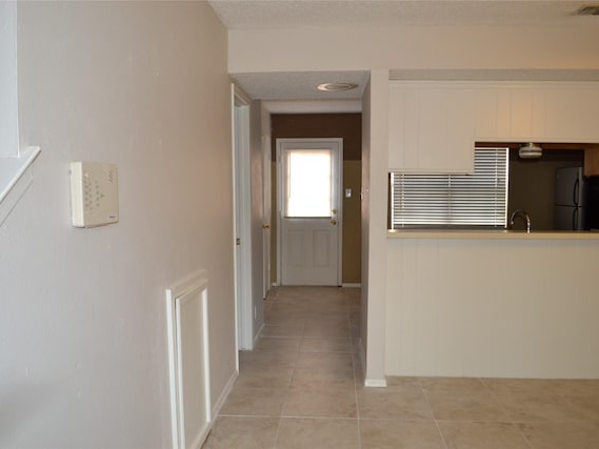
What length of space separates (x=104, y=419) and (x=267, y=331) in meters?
3.13

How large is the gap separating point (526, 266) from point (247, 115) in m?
2.43

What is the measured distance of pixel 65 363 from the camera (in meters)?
1.18

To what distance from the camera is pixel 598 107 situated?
323 cm

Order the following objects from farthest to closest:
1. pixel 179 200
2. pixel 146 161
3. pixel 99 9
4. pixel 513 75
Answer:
pixel 513 75
pixel 179 200
pixel 146 161
pixel 99 9

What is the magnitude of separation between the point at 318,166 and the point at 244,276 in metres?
2.96

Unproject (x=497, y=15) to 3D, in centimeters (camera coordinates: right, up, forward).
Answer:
(119, 126, 278)

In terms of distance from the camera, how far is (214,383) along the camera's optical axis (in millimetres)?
2712

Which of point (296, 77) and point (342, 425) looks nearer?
point (342, 425)

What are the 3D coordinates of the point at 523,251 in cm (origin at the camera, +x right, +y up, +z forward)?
(160, -20, 332)

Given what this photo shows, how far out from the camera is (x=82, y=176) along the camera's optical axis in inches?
47.4

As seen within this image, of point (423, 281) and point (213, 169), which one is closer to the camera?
point (213, 169)

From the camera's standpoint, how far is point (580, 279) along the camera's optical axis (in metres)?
3.33

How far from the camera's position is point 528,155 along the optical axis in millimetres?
3366

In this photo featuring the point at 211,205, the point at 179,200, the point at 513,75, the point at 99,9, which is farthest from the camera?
the point at 513,75

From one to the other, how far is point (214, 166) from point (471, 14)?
1780mm

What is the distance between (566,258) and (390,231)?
128 cm

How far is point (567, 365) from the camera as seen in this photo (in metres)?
3.37

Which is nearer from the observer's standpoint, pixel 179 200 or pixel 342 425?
pixel 179 200

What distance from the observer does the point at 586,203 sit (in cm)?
439

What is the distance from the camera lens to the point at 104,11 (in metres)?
1.37

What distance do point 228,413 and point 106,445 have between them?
1480mm

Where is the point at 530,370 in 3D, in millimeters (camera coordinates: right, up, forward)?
(1671, -1062, 3370)
